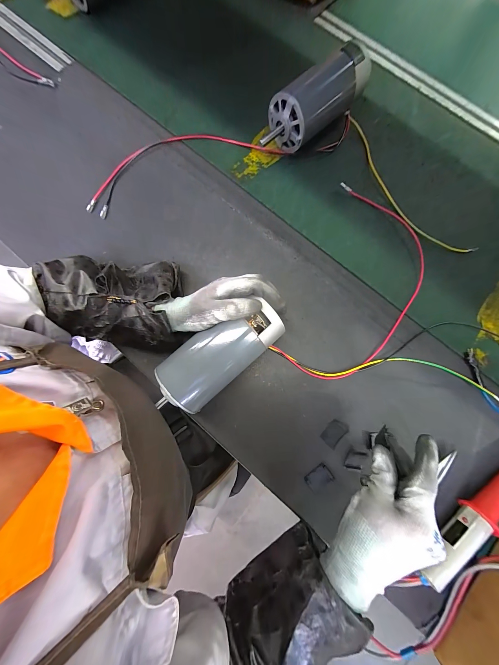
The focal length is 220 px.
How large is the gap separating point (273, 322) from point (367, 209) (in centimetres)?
30.2

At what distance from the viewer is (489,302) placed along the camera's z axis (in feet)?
1.224

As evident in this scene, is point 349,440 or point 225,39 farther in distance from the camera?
point 225,39

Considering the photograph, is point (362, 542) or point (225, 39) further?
point (225, 39)

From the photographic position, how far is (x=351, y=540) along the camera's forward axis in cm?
21.5

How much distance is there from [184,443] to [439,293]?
0.472m

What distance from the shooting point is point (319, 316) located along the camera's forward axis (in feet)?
1.185

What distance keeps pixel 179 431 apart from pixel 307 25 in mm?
867

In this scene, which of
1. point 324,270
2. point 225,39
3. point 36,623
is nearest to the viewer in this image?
point 36,623

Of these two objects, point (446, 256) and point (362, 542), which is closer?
point (362, 542)

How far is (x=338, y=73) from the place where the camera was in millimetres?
369

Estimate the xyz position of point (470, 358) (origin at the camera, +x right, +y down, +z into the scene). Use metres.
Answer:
(0.337, 0.040, 0.340)

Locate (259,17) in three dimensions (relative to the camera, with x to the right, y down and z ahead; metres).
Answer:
(0.022, -0.677, 0.479)

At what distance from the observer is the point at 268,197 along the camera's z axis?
1.278 feet

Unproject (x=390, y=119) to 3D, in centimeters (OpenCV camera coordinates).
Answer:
(27.3, -41.2, 43.2)

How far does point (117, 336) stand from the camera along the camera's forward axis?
325 mm

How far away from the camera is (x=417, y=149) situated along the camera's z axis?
420 millimetres

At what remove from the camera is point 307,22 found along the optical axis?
484 mm

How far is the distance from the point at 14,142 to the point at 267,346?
59.4 centimetres

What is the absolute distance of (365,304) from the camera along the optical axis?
0.359 metres

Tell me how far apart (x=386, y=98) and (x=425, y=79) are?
75mm

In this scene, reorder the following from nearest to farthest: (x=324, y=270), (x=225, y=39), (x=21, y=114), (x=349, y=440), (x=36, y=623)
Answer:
(x=36, y=623), (x=349, y=440), (x=324, y=270), (x=21, y=114), (x=225, y=39)

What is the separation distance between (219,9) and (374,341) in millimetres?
801
